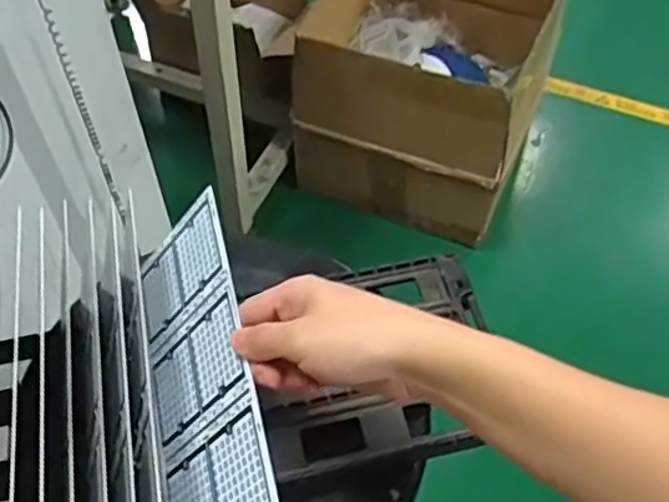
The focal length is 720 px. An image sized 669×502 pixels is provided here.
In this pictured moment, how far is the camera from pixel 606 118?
1.674 m

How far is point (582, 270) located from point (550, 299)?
94mm

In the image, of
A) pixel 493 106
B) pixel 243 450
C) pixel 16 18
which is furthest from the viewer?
pixel 493 106

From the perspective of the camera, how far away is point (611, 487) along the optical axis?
0.368 meters

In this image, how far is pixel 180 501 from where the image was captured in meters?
0.468

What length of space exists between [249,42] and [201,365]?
3.416ft

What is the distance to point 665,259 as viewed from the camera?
1.552 meters

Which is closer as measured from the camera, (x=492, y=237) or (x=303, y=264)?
(x=303, y=264)

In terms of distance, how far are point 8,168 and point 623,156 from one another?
133.4 cm

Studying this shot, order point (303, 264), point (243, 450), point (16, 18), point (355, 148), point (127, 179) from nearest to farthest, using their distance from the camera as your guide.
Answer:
point (243, 450), point (303, 264), point (16, 18), point (127, 179), point (355, 148)

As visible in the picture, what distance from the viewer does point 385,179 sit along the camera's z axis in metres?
1.394

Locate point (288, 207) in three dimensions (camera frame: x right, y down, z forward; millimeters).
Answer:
(-96, -92, 1497)

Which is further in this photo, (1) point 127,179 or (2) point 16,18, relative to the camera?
(1) point 127,179

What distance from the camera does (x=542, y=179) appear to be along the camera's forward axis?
1.654 meters

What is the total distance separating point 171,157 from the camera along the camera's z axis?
1.792 metres

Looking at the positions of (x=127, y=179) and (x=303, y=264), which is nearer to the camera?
(x=303, y=264)

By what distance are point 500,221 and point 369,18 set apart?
566mm

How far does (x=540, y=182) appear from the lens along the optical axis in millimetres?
1654

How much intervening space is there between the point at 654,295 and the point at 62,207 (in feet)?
4.108

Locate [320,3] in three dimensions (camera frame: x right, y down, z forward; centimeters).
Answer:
(-2.9, -52.7, 151.4)

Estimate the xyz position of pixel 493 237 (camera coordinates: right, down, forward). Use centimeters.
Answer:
(33.0, -2.9, 147.9)

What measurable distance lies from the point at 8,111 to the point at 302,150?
73.9 cm

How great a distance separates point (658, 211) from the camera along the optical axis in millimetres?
1576
